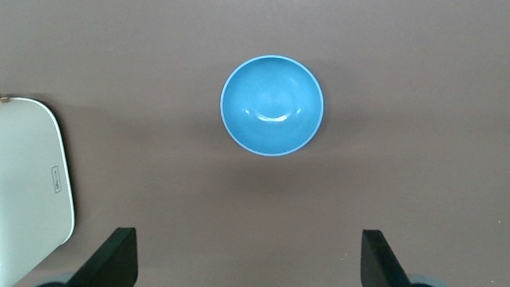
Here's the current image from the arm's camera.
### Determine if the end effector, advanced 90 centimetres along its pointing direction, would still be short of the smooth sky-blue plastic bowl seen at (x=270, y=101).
No.

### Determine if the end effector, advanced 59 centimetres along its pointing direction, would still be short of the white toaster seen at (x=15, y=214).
No.

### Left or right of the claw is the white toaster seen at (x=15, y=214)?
Confirmed: left.

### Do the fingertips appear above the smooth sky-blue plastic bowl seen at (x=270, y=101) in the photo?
No.

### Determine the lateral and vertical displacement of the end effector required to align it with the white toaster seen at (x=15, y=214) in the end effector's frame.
Go 30.4 centimetres to the left and 10.9 centimetres down.

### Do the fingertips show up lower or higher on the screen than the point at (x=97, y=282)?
The fingertips are higher in the image.

